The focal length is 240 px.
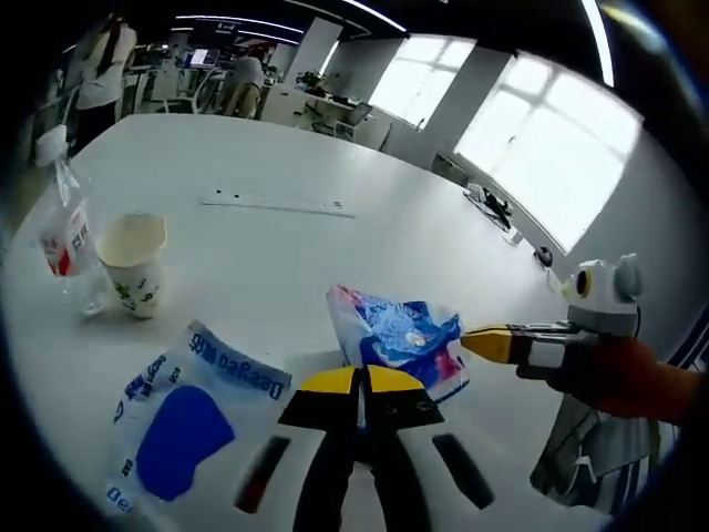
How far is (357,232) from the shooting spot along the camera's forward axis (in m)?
0.41

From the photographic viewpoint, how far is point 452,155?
245.4 centimetres

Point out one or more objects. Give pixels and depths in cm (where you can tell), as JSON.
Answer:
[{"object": "blue-and-white packet", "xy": [183, 427]}, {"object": "wide white bench", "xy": [366, 222], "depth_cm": 44.7}]

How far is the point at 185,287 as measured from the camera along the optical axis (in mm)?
192

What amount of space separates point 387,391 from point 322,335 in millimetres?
159

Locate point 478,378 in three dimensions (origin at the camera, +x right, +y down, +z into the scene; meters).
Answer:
(0.167, 0.164, 0.278)

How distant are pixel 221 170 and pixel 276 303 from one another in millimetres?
313

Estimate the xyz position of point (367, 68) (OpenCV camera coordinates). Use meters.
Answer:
(0.110, -4.086, 3.607)

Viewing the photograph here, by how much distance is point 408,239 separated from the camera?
1.547 ft

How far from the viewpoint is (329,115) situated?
9.435 feet

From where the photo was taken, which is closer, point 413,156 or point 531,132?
point 531,132

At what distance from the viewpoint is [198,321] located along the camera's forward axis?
0.513 feet

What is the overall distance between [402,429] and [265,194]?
398 mm

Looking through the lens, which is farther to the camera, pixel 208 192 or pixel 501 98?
pixel 501 98

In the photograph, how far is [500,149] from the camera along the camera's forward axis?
198.6 centimetres

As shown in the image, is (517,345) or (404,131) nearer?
(517,345)

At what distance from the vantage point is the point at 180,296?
18.2 cm

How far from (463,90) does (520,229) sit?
1.92 meters
